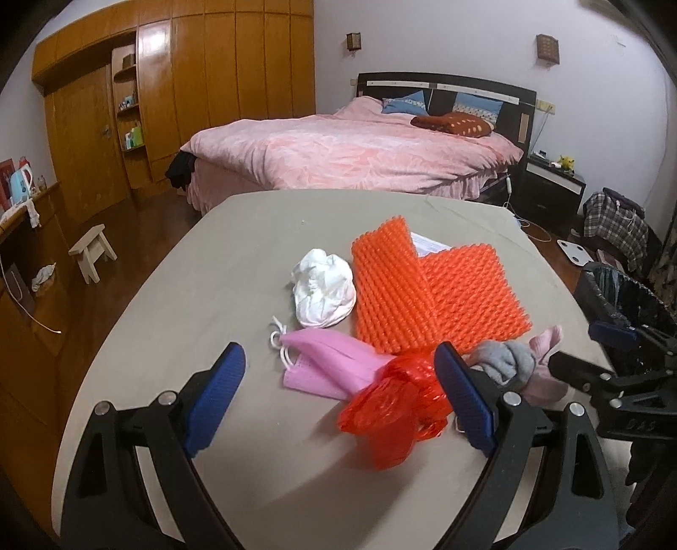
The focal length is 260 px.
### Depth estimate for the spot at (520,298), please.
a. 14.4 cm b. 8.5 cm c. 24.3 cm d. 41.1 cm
c.

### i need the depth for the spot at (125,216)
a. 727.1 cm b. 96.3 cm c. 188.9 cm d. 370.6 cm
c.

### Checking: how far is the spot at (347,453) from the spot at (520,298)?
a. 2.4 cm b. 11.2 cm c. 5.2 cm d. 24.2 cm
d.

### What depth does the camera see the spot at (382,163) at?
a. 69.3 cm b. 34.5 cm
a.

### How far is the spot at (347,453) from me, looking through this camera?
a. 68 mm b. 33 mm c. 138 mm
c.

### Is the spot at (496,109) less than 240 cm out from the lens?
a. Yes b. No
a.

